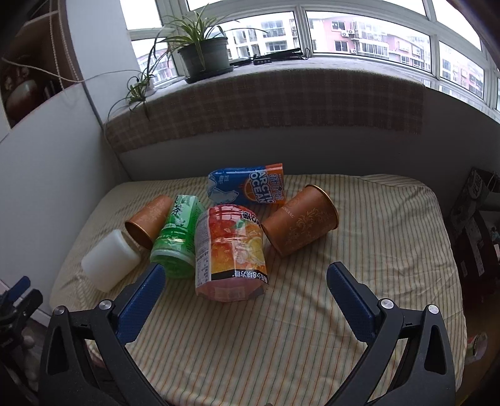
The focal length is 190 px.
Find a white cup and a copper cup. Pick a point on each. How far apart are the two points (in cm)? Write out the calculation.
White cup: at (106, 264), depth ≈ 23.2 cm
Copper cup: at (309, 215), depth ≈ 21.7 cm
Gap across the image ≈ 30.0 cm
Depth gap = 23.2 - 21.7 = 1.5 cm
Total distance = √(gap across the image² + depth gap²) = √(30.0² + 1.5²) = 30.0 cm
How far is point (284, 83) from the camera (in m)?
0.33
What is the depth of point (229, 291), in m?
0.19
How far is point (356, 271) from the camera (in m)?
0.21
